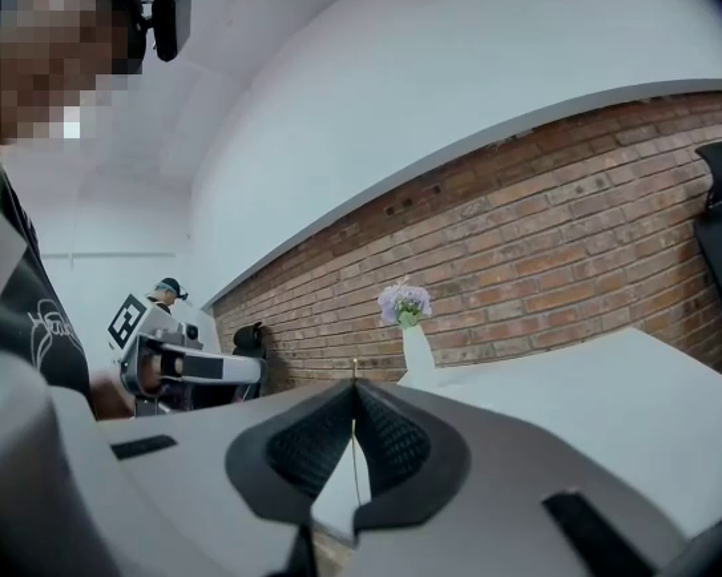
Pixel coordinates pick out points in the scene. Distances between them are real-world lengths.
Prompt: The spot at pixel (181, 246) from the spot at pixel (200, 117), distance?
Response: Roughly 160.8 cm

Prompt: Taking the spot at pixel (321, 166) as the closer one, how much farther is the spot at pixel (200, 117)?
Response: Roughly 57.3 cm

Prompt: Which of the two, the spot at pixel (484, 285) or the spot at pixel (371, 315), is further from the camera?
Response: The spot at pixel (371, 315)

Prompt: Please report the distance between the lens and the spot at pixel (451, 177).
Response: Roughly 63.6 cm

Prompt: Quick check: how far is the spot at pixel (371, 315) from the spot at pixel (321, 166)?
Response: Roughly 68.9 cm

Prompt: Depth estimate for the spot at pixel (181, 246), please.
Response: Roughly 207.1 cm

